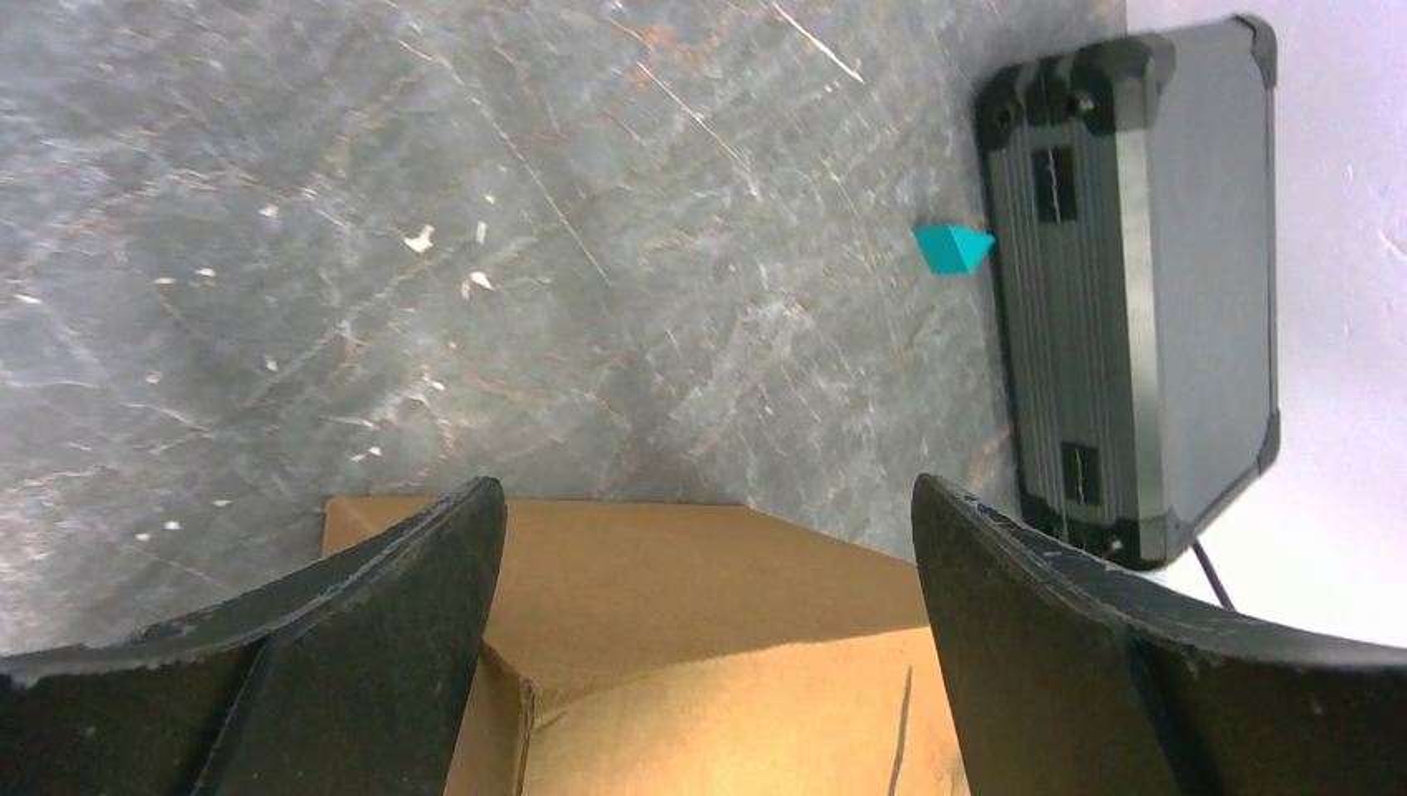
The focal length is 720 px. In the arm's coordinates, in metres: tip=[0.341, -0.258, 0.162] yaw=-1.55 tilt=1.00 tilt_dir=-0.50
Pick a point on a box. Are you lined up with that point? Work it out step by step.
Box: pixel (710, 659)
Going straight down, the gripper lands at: (460, 431)
Gap right in the picture ≈ 0.000 m
Gap up in the picture ≈ -0.036 m
Picture right, in the arm's axes = (cos(yaw), sin(yaw)) = (cos(-1.55), sin(-1.55)) = (0.021, -1.000)
Picture up, in the arm's axes = (-sin(yaw), cos(yaw)) = (1.000, 0.021)
Move = gap right × picture right + gap up × picture up = 0.000 × (0.021, -1.000) + (-0.036) × (1.000, 0.021) = (-0.036, -0.001) m
New position = tip + move = (0.341, -0.258) + (-0.036, -0.001) = (0.305, -0.259) m
Length of the move = √((-0.036)² + (-0.001)²) = 0.036 m
Lined up (within 0.02 m)? 0.036 ≥ 0.02, so no
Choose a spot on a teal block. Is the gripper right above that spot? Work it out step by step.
Teal block: pixel (954, 247)
Going straight down, the gripper lands at: (460, 431)
Gap right in the picture ≈ 0.280 m
Gap up in the picture ≈ 0.087 m
Picture right, in the arm's axes = (cos(yaw), sin(yaw)) = (cos(-1.55), sin(-1.55)) = (0.021, -1.000)
Picture up, in the arm's axes = (-sin(yaw), cos(yaw)) = (1.000, 0.021)
Move = gap right × picture right + gap up × picture up = 0.280 × (0.021, -1.000) + 0.087 × (1.000, 0.021) = (0.093, -0.278) m
New position = tip + move = (0.341, -0.258) + (0.093, -0.278) = (0.434, -0.536) m
Length of the move = √(0.093² + (-0.278)²) = 0.293 m
Lined up (within 0.02 m)? 0.293 ≥ 0.02, so no
